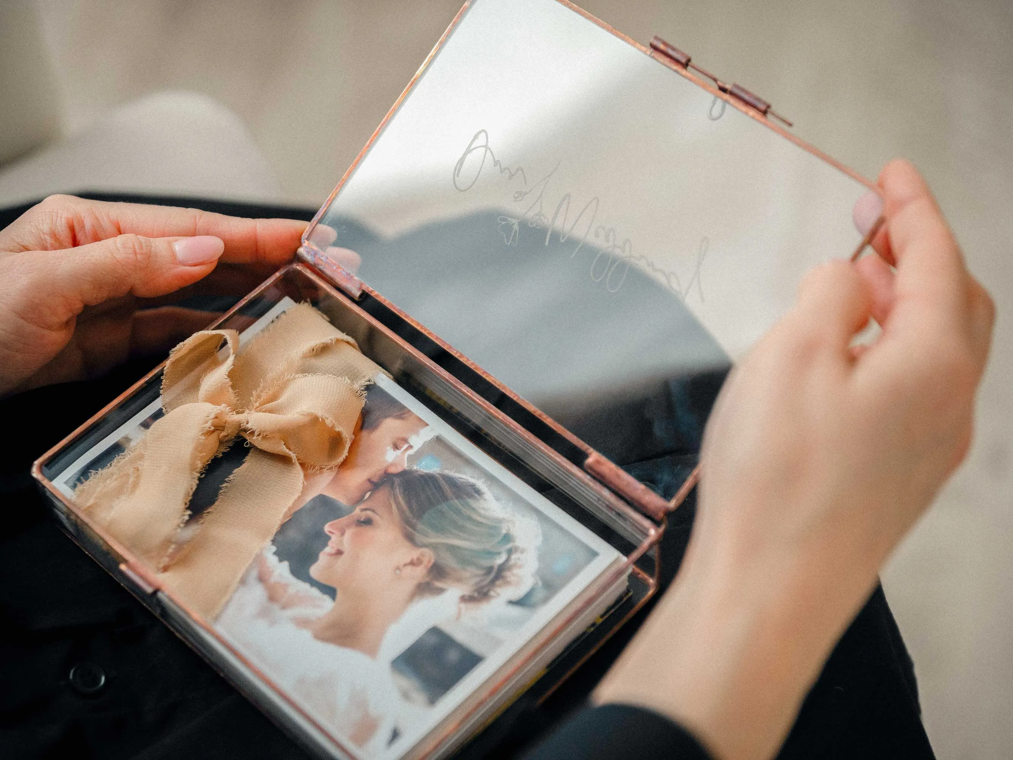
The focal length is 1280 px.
Distance of the peach silk ribbon from the lens?
A: 13 centimeters
B: 22 centimeters
C: 8 centimeters
D: 38 centimeters
=> D
How far from the camera would you say pixel x=414, y=189 is?
A: 24 centimeters
B: 42 centimeters
C: 13 centimeters
=> B
What's the as-the-crow-flies distance from the peach silk ribbon at x=203, y=423 to pixel x=478, y=497?
A: 9 centimeters
B: 14 centimeters
=> A
How far does pixel x=478, y=497 lie from the point of view of this shot?
A: 69 centimeters
B: 39 centimeters
=> B
what is distance between pixel x=406, y=262 and pixel x=448, y=543
A: 29 centimeters
B: 10 centimeters
C: 17 centimeters
=> B
What depth does the camera see pixel x=406, y=262 at?
A: 82 centimeters
B: 42 centimeters
=> B
